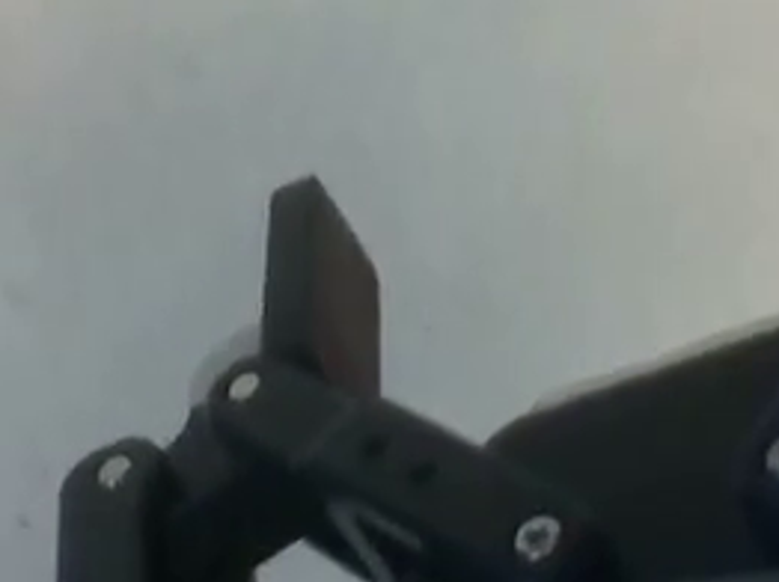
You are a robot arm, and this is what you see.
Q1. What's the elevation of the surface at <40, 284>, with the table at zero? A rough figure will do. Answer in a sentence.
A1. Its height is 0 cm.

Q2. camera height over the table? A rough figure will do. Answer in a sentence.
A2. It's 35 cm up.

